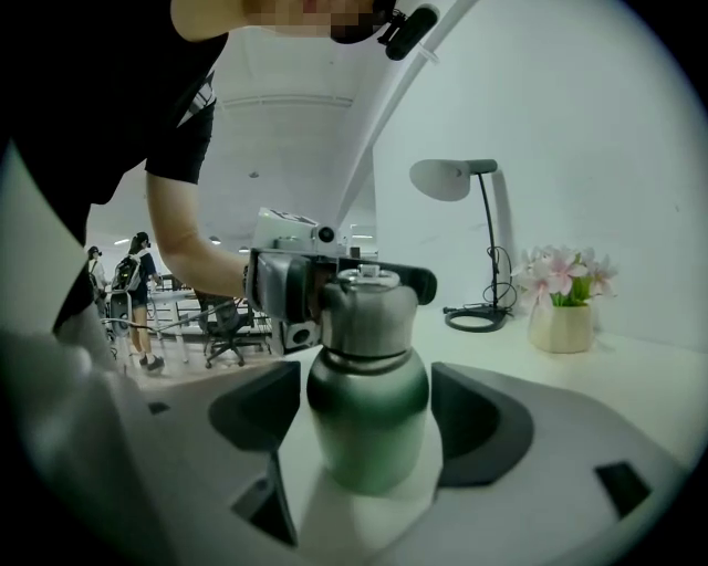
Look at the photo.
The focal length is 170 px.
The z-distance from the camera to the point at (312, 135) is 232cm.
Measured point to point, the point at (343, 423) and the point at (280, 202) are 485cm apart.
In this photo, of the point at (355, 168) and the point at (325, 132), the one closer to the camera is the point at (355, 168).
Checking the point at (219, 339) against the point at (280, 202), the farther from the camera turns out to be the point at (280, 202).
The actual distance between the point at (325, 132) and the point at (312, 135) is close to 24cm.
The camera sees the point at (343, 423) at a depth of 6cm.
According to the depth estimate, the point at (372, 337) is 7cm from the camera.
